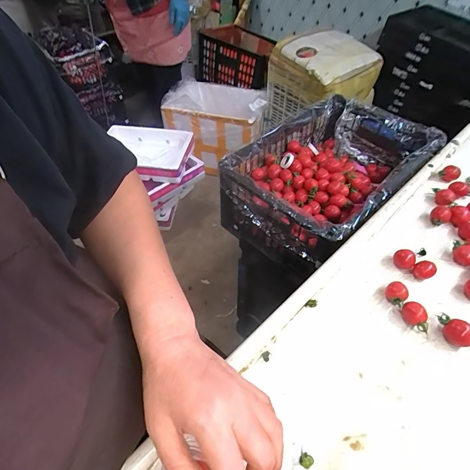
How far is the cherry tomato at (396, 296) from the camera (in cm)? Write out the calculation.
Opposite edges: (386, 286), (406, 299)
Actual size ≈ 3.3 cm
Apparent size = √((406 - 386)² + (299 - 286)²) = 24 px
Focal length ≈ 310 px
Distance from the camera = focal length × actual size / apparent size = 310 × 3.3 / 24 = 42.6 cm
